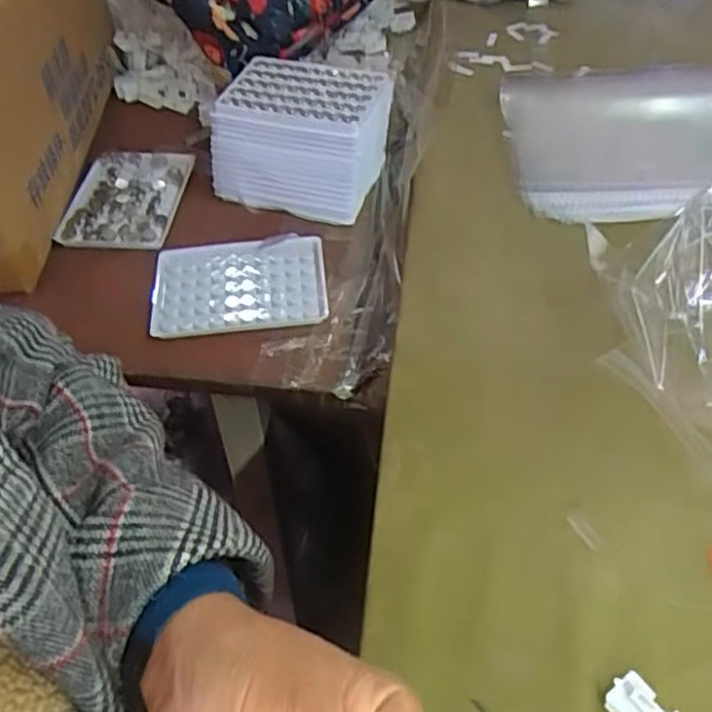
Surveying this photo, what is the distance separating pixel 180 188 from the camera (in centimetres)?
62.9

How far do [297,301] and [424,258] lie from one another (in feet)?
0.33

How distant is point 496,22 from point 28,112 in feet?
1.52

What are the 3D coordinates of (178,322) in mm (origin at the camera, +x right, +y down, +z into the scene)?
(-129, -24, 528)

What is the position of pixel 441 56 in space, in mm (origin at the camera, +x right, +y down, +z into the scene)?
(83, -290, 703)

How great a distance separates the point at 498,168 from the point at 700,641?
385 mm

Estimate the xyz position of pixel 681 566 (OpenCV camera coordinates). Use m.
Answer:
(0.161, 0.104, 0.360)

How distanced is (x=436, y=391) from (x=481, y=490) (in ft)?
0.24

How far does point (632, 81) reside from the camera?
0.62 m

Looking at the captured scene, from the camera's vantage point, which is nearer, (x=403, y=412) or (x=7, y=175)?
(x=403, y=412)

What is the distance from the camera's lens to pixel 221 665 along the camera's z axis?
244 millimetres

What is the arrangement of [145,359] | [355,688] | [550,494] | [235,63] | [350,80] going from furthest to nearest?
[235,63]
[350,80]
[145,359]
[550,494]
[355,688]

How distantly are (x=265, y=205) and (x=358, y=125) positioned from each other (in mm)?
114

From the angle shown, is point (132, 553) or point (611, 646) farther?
point (611, 646)

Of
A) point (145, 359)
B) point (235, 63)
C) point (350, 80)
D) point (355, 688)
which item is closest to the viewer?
point (355, 688)

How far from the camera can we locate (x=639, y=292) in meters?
0.42

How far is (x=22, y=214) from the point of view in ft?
1.78

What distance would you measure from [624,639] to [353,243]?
1.174 feet

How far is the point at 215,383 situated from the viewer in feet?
1.64

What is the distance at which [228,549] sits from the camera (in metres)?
0.31

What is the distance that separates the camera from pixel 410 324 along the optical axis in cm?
47.0

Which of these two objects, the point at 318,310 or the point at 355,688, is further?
the point at 318,310

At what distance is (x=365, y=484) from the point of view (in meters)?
0.99
